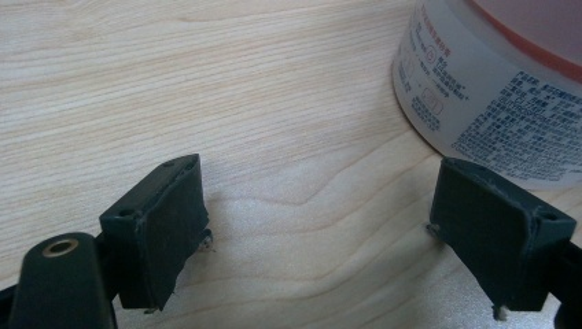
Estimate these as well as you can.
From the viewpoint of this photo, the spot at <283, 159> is 11.1 centimetres away.
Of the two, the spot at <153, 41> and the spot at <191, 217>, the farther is the spot at <153, 41>.
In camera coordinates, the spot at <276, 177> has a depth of 10.8 centimetres.
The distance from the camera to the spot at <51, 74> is 12.9 centimetres.
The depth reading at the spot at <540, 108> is 7.6 centimetres.
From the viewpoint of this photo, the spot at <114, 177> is 10.7 centimetres away.
